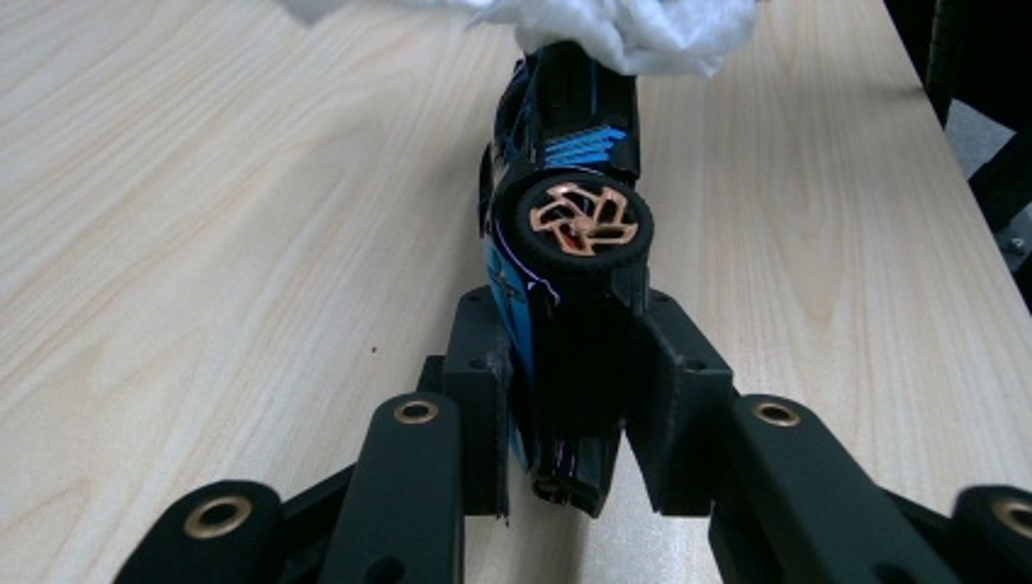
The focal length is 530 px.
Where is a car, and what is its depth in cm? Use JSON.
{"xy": [563, 215], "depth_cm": 7.1}
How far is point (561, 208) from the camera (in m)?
0.07
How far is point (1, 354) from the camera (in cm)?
13.2
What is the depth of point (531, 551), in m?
0.11
